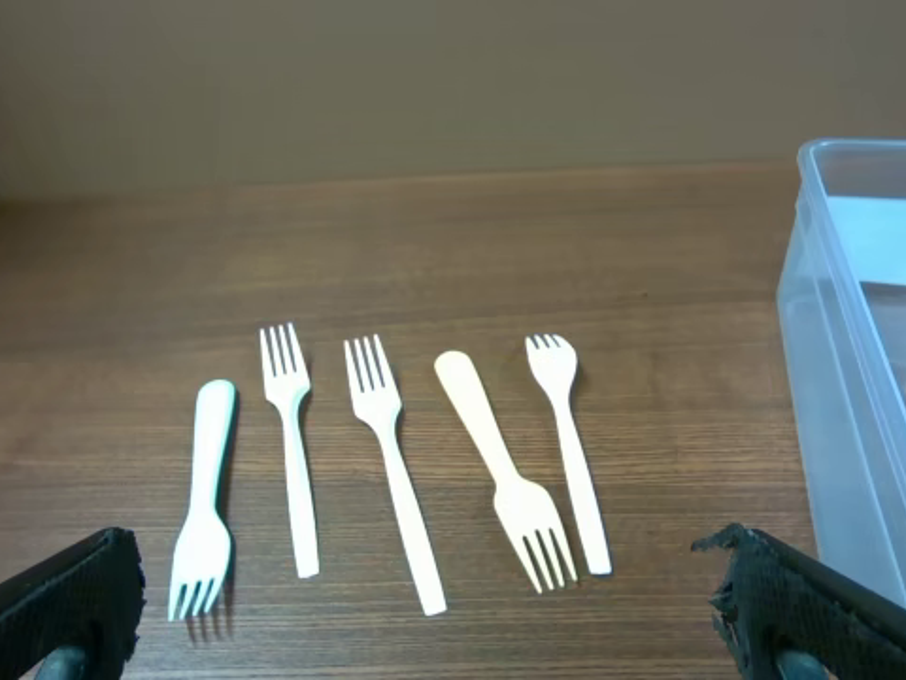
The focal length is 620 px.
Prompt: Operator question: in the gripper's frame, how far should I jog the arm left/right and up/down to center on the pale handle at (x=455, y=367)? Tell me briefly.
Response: Move the gripper 11 mm right and 105 mm down.

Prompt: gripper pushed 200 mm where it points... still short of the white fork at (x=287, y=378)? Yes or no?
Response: Yes.

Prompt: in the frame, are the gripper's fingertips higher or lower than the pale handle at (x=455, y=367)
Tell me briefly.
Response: In the frame, the gripper's fingertips appear lower than the pale handle at (x=455, y=367).

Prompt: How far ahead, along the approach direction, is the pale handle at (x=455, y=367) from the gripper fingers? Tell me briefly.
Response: The pale handle at (x=455, y=367) is 255 mm ahead.

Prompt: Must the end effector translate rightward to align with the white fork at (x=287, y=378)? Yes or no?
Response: No.

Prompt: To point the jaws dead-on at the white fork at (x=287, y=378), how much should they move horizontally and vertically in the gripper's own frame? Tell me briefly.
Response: You'd move 92 mm left and 113 mm down.

